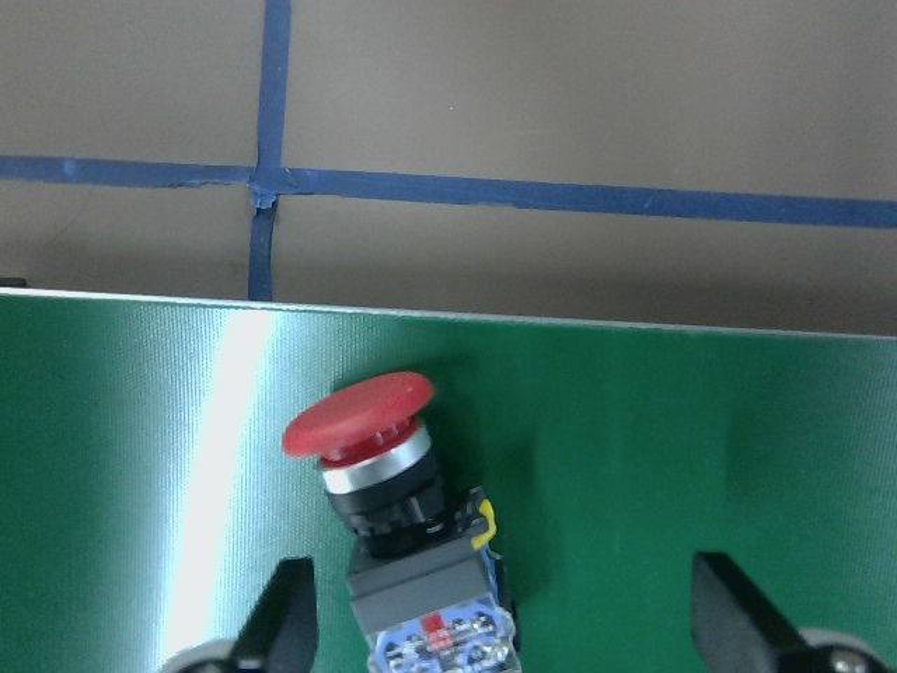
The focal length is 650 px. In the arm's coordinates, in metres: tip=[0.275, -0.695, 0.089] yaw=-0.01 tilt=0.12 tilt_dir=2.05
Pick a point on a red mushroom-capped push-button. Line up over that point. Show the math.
Red mushroom-capped push-button: pixel (366, 419)
Spot straight below the gripper: (499, 564)
Error right in the image ≈ -0.031 m
Error up in the image ≈ 0.038 m
Image right, in the arm's axes = (cos(yaw), sin(yaw)) = (cos(-0.01), sin(-0.01)) = (1.000, -0.010)
Image up, in the arm's axes = (-sin(yaw), cos(yaw)) = (0.010, 1.000)
Move = error right × image right + error up × image up = -0.031 × (1.000, -0.010) + 0.038 × (0.010, 1.000) = (-0.031, 0.038) m
Target = tip + move = (0.275, -0.695) + (-0.031, 0.038) = (0.244, -0.657) m
Length of the move = √((-0.031)² + 0.038²) = 0.049 m
Lined up to begin with (within 0.02 m)? 0.049 ≥ 0.02, so no
